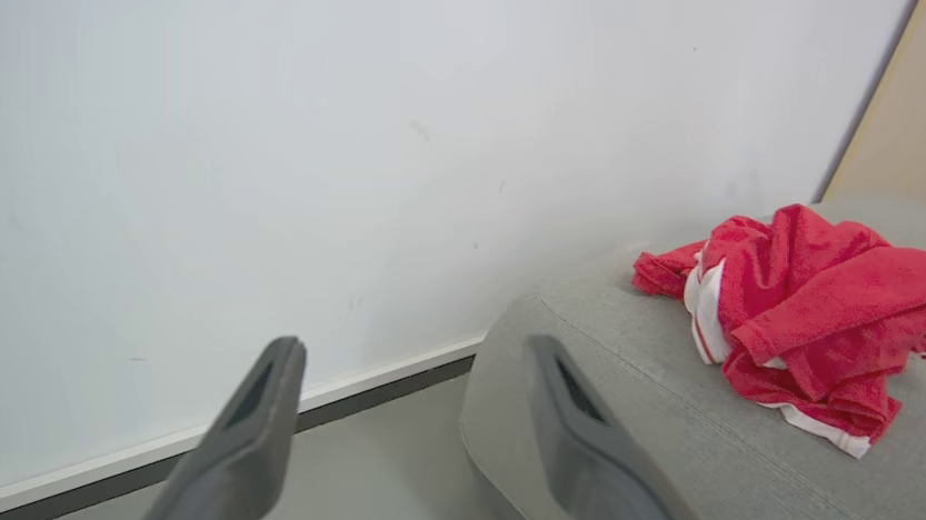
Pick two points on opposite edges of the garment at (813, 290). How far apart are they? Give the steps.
Physical size ≈ 15.9 cm
Endpoints: (756, 401), (849, 222)
Size in the image = √((849 − 756)² + (401 − 222)²) = 202 px
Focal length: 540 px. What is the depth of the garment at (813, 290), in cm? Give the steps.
Distance from the camera = focal length × physical size ÷ size in the image = 540 × 15.9 ÷ 202 = 42.5 cm
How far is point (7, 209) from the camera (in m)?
0.47
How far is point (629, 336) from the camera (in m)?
0.51
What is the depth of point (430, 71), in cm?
63.5
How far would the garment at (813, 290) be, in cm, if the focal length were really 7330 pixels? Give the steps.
Distance from the camera = focal length × physical size ÷ size in the image = 7330 × 15.9 ÷ 202 = 577.0 cm
